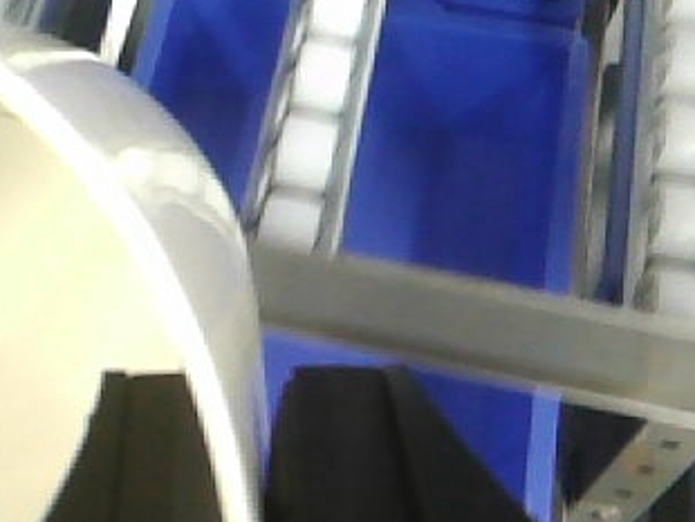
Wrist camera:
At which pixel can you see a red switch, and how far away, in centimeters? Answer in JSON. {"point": null, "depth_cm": null}
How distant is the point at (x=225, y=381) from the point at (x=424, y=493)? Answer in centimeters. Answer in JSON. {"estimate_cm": 1.9}
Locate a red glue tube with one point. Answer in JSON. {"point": null}
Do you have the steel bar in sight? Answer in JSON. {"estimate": true}
